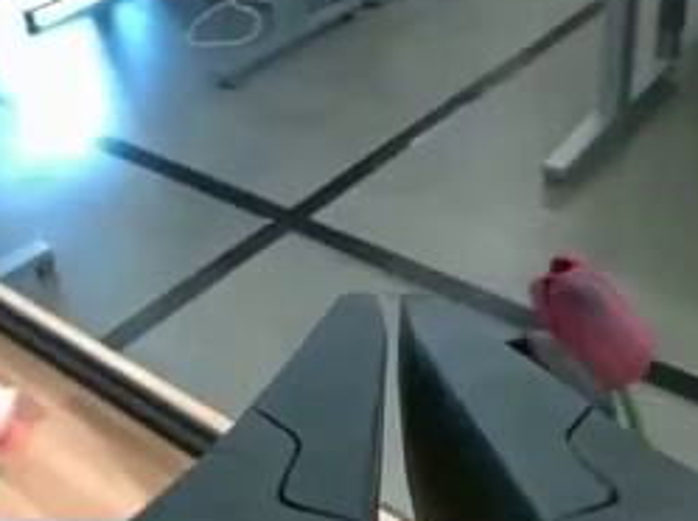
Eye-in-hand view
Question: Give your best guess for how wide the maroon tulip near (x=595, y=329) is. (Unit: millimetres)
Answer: 24

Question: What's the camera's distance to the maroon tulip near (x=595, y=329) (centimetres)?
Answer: 29

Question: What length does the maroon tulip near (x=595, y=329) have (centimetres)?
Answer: 5

